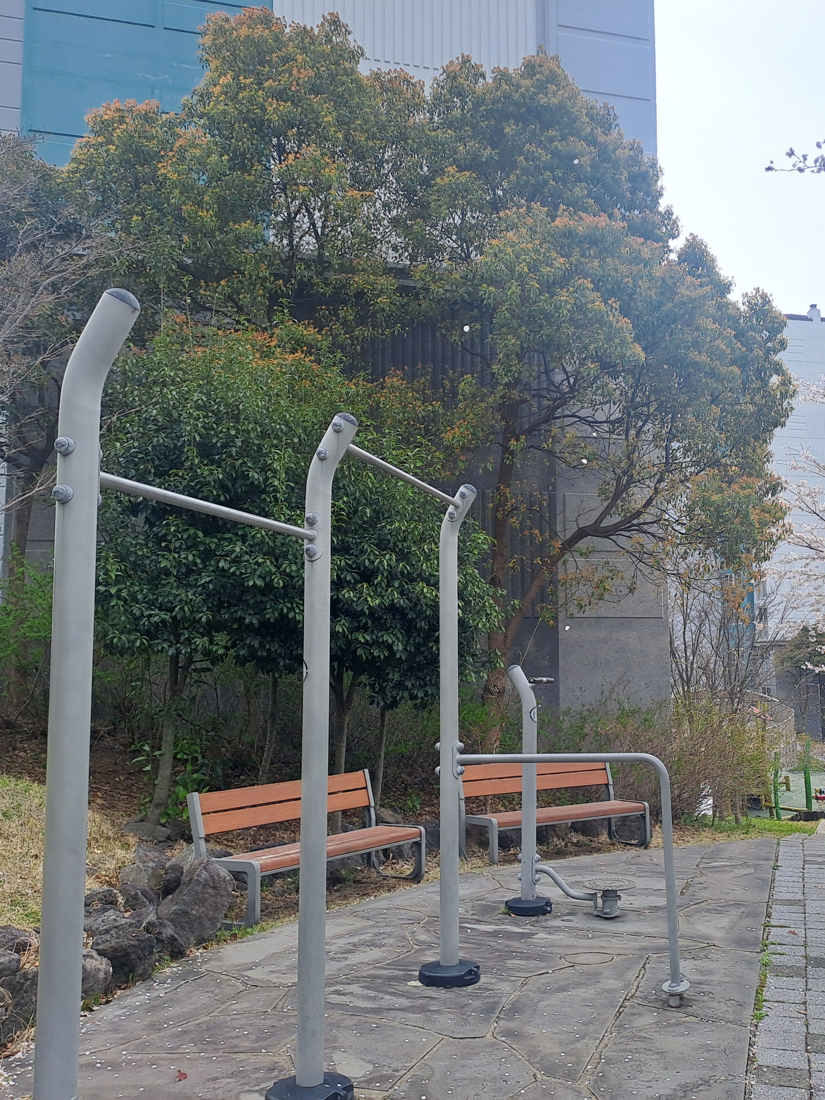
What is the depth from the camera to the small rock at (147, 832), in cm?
750.0
